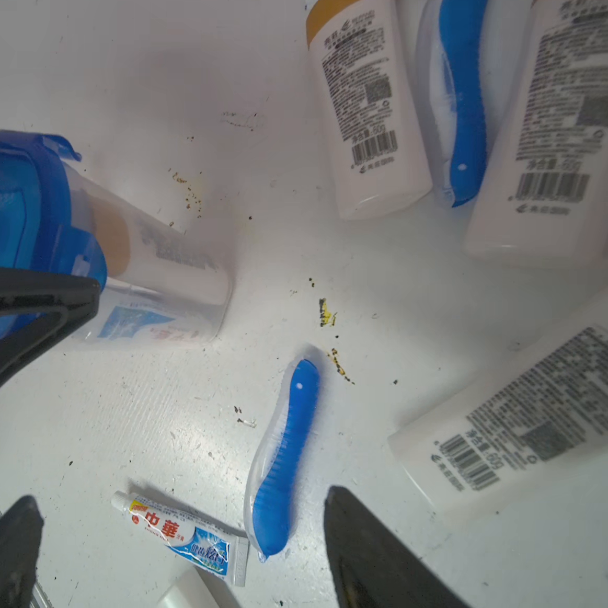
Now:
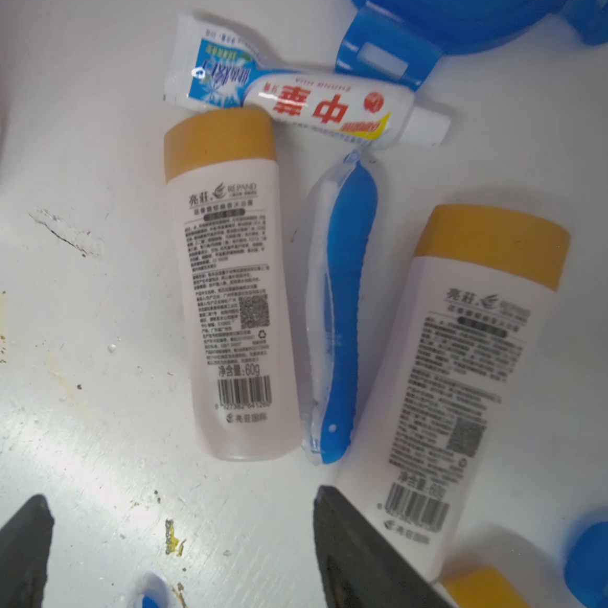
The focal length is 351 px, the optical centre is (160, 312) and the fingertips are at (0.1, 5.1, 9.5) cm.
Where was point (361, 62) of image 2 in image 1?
out of view
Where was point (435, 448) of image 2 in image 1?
[563, 129]
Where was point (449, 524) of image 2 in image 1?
[595, 192]
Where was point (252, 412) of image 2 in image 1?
[381, 158]
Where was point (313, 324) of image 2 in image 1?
[436, 95]
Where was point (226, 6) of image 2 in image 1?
out of view
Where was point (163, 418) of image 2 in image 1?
[314, 221]
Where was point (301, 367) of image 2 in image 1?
[429, 134]
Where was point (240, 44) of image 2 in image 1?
out of view
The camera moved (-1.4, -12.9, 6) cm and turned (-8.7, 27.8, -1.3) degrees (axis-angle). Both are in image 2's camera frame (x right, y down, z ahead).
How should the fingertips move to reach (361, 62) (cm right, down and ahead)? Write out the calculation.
Same point in image 1: out of view, so can't triangulate
Depth ≈ 13.4 cm
Right of the camera ≈ 7.6 cm
Down from the camera ≈ -9.0 cm
Offset = (right, down, depth) − fingertips = (7.6, -9.0, 13.4) − (0.1, 5.1, 9.5) = (7.5, -14.1, 3.9) cm
Between the fingers? no
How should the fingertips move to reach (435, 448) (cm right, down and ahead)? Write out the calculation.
Same point in image 1: (563, 129)
Lens distortion: small
Corrected for the turn = (563, 129) rotated by (8.7, -27.8, 1.3) degrees = (313, 133)
Parallax in y = 133 − 448 = -315 px
Pixels from centre = 133 − 312 = -179 px
Depth = (focal length × move down − pixels from centre × move ahead) / parallax = (351 × (-12.9) − (-179) × 6) / (-315) = (-4527.9 − (-1074)) / (-315) = -3453.9 / (-315) = 11.0 cm
Right of the camera ≈ 8.6 cm
Down from the camera ≈ 4.0 cm
Offset = (right, down, depth) − fingertips = (8.6, 4.0, 11.0) − (0.1, 5.1, 9.5) = (8.5, -1.1, 1.5) cm
Between the fingers? no
